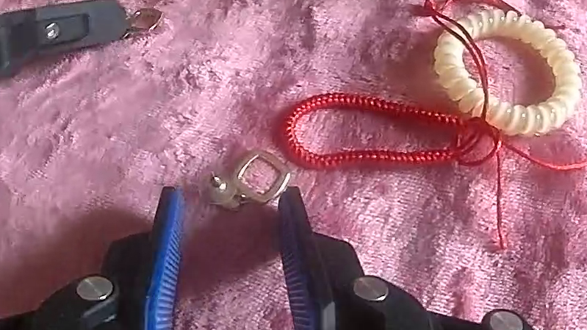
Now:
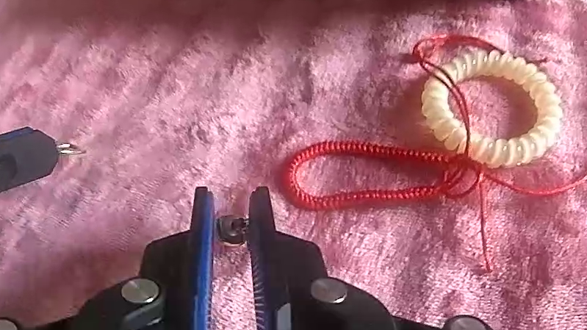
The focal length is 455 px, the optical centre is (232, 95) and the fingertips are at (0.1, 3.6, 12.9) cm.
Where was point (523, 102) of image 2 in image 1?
[540, 69]
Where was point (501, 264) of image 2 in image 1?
[515, 241]
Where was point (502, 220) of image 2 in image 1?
[517, 194]
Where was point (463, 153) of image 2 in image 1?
[479, 117]
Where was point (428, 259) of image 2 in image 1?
[438, 232]
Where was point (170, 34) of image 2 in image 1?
out of view
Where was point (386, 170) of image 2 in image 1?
[395, 129]
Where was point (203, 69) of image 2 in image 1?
[194, 8]
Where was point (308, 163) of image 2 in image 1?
[309, 116]
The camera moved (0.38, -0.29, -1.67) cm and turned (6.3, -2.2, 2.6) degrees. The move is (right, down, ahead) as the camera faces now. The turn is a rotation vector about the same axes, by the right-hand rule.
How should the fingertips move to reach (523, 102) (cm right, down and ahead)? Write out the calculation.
In image 1: (540, 69)
Lens distortion: too large to triangulate
Estimated depth ≈ 14.8 cm
Right of the camera ≈ 11.1 cm
Down from the camera ≈ 0.3 cm
Offset = (right, down, depth) - fingertips = (11.1, 0.3, 14.8) - (0.1, 3.6, 12.9) = (11.0, -3.3, 1.9) cm
Between the fingers? no
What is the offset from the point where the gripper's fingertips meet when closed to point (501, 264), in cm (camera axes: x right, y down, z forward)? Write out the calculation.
In image 1: (515, 241)
Lens distortion: significant, but it mostly cancels in the depth
Corrected for the turn = (515, 241) rotated by (-6.3, 2.2, -2.6) degrees = (561, 289)
Disparity in x = 561 - 501 = 60 px
Pixels from centre = 561 - 232 = 329 px
Depth = (focal length * move right - pixels from centre * move ahead) / disparity = (455 * 0.38 - 329 * (-1.67)) / 60 = (172.9 - (-549.43)) / 60 = 722.33 / 60 = 12.0 cm
Right of the camera ≈ 8.6 cm
Down from the camera ≈ 5.4 cm
Offset = (right, down, depth) - fingertips = (8.6, 5.4, 12.0) - (0.1, 3.6, 12.9) = (8.5, 1.8, -0.9) cm
Between the fingers? no
